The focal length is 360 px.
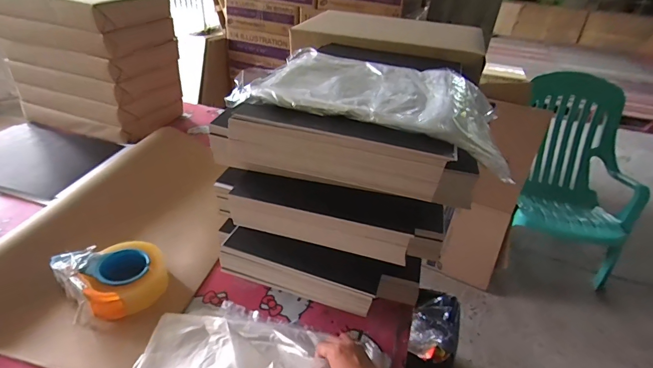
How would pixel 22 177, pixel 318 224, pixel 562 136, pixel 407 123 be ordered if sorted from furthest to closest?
pixel 562 136
pixel 22 177
pixel 318 224
pixel 407 123

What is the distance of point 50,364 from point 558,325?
6.126 feet

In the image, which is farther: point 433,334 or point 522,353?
point 522,353

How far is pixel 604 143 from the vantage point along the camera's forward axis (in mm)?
1909

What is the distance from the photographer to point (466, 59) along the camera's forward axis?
0.646m

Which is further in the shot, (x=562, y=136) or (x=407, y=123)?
(x=562, y=136)

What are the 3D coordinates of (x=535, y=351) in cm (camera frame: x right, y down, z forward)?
(86.7, 69.5, 148.6)

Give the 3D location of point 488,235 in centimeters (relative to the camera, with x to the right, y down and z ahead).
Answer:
(81.3, 25.7, 179.1)

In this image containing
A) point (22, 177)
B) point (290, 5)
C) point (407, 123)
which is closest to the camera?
point (407, 123)

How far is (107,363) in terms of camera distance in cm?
52.2

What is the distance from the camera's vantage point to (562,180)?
6.558 ft

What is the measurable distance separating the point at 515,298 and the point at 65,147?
190.5cm

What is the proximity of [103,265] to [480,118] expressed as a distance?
2.058ft

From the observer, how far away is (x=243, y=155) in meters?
0.458

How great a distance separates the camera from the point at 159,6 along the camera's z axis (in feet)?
3.248

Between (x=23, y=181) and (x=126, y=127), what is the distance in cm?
26.5

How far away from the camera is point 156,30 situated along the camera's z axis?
101.2 centimetres

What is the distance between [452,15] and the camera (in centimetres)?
151.7

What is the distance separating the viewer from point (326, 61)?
1.921ft

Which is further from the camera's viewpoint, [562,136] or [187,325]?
[562,136]

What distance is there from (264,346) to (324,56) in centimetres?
47.0

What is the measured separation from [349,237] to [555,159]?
6.418ft

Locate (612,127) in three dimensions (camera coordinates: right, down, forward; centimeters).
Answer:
(155.6, -31.0, 195.1)
